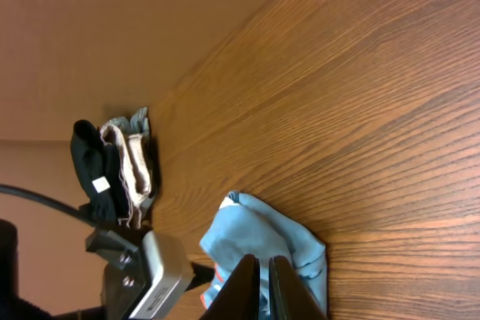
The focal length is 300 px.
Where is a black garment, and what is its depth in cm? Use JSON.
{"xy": [95, 155], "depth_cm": 62.5}
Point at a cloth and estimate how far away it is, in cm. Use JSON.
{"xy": [252, 230], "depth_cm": 35.2}
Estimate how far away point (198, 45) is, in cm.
54.8
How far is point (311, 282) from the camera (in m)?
0.34
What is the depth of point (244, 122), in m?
0.49
